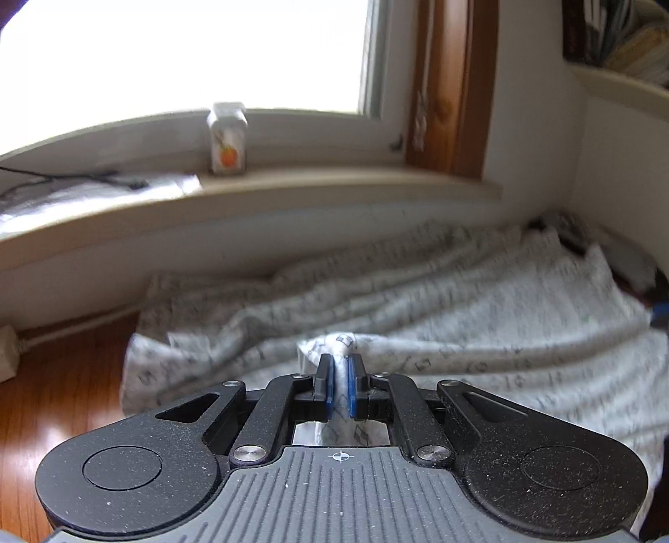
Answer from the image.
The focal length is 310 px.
deeper of the surface at (558, 386) and the surface at (396, 262): the surface at (396, 262)
camera range to the surface at (181, 147): 31.1 centimeters
the surface at (180, 107)/the surface at (90, 224) closer to camera: the surface at (90, 224)
the surface at (251, 112) / the surface at (180, 107) distance: 9.6 centimeters
real distance the surface at (558, 386) to the surface at (396, 262): 25.0 centimeters
depth reading for the surface at (251, 112): 33.9 centimeters
